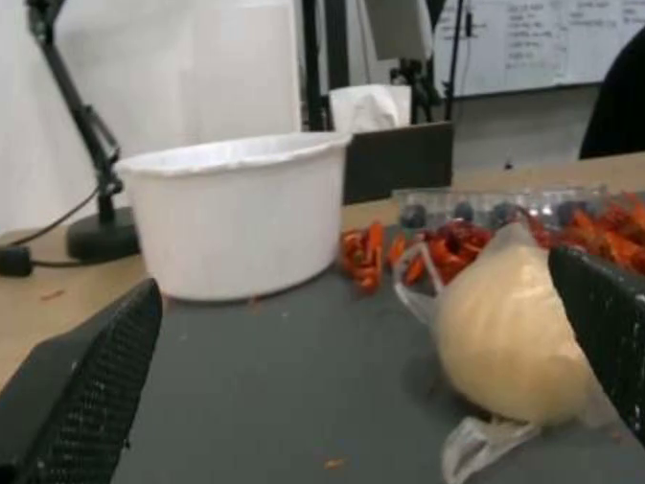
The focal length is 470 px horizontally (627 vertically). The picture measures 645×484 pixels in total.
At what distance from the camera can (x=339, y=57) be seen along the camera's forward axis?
35.34 inches

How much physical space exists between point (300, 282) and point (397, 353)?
131 mm

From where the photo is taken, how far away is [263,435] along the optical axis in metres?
0.240

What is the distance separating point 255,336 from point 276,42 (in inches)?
18.01

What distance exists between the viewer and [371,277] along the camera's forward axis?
0.378 m

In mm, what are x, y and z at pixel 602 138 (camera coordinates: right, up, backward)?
(1100, 306, -1852)

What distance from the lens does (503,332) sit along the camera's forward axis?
0.220 m

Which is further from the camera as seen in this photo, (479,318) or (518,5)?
(518,5)

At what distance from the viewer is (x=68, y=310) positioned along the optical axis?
426 mm

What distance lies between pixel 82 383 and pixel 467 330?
185mm

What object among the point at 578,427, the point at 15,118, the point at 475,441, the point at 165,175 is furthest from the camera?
the point at 15,118

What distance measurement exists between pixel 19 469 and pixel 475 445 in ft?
0.533

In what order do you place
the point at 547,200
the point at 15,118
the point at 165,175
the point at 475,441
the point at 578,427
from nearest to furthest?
the point at 475,441 → the point at 578,427 → the point at 165,175 → the point at 547,200 → the point at 15,118

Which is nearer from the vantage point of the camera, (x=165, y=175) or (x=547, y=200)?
(x=165, y=175)

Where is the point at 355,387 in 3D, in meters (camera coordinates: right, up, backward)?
(0.018, -0.062, -0.269)

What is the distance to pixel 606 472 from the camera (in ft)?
0.647

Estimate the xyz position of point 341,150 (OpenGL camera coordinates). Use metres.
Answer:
(0.017, 0.061, -0.418)

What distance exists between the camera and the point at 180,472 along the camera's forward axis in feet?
0.724

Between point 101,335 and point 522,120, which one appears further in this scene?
point 522,120

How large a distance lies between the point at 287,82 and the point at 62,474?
0.679 metres

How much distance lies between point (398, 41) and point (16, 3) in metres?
1.030

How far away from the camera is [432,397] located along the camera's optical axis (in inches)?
10.05

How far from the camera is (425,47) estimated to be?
50.24 inches
